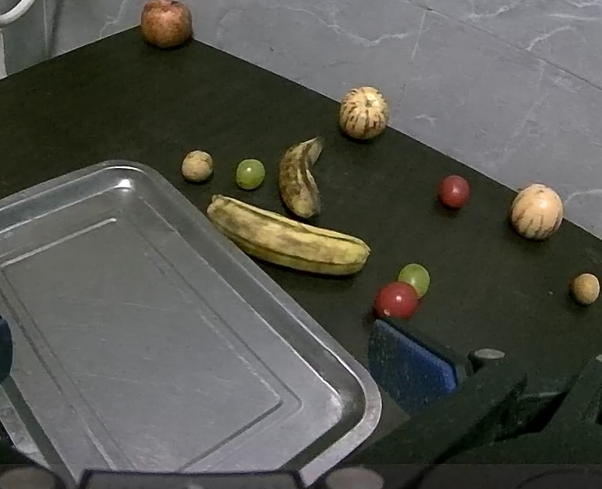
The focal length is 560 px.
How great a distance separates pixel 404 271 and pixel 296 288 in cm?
8.6

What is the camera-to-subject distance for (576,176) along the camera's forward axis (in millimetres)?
545

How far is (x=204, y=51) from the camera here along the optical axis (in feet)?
2.220

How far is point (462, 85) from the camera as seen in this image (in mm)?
560

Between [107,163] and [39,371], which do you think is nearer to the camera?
[39,371]

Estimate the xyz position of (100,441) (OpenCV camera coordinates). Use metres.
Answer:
(-0.114, 0.120, 0.304)

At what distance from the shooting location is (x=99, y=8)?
29.84 inches

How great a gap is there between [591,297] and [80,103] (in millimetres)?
543

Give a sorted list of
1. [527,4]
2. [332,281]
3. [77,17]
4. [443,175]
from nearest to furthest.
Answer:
[332,281] < [527,4] < [443,175] < [77,17]

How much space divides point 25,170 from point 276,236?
23.5 cm

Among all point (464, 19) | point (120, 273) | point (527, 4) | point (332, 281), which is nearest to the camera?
point (120, 273)

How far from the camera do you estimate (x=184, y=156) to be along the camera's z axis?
0.513 metres

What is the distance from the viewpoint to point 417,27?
1.802ft

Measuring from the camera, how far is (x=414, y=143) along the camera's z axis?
610mm

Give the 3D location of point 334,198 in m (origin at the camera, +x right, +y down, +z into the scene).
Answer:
(0.031, -0.041, 0.512)

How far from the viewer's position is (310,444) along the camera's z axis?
1.103ft

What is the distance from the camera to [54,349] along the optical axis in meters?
0.338

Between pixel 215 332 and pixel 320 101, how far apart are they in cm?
35.2

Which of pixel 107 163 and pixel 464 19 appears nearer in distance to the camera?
pixel 107 163

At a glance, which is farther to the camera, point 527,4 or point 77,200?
point 527,4

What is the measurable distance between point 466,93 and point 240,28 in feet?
0.954

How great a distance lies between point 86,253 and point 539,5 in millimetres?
467

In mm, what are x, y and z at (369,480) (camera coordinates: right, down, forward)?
(10, 30, 67)
